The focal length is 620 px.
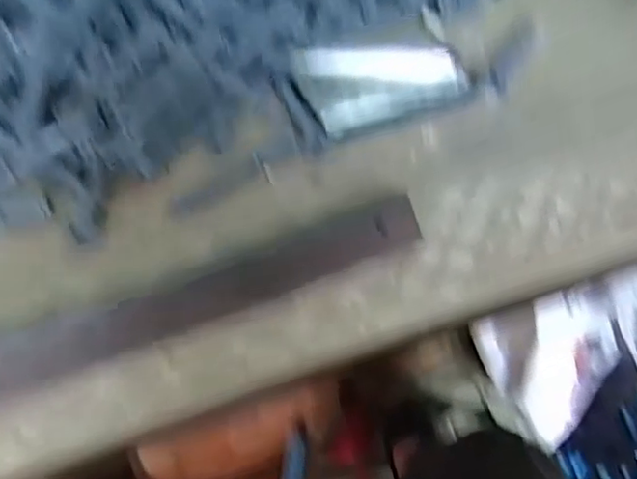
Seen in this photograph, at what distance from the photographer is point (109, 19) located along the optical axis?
44.6cm

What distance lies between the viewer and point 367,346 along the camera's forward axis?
340 mm

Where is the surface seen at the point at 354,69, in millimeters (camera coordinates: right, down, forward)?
(27, -128, 467)

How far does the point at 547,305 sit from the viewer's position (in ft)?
2.464

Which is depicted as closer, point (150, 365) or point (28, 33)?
point (150, 365)

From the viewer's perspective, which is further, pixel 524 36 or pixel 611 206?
pixel 524 36

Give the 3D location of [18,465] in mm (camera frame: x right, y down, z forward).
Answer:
(-146, 111, 304)

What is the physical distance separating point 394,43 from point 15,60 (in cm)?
27.5

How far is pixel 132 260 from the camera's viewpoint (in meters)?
0.368

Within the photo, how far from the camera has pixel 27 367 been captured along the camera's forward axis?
1.041ft

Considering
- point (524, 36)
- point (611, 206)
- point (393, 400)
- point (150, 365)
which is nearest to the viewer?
point (150, 365)

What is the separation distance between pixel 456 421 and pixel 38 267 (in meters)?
0.713

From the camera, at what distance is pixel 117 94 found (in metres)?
0.421

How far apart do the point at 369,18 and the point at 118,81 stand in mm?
208

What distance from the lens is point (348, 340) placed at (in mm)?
341

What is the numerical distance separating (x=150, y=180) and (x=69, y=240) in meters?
0.064

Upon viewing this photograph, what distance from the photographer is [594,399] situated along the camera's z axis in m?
0.785

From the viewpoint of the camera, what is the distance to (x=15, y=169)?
1.303ft

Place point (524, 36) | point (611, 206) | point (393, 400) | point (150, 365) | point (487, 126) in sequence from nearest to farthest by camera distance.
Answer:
point (150, 365) < point (611, 206) < point (487, 126) < point (524, 36) < point (393, 400)

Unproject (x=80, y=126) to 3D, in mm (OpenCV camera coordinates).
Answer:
(-156, -74, 409)

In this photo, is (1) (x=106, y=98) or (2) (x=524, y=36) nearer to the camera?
(1) (x=106, y=98)

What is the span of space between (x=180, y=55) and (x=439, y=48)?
0.654 feet

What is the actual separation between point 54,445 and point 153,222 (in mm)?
141
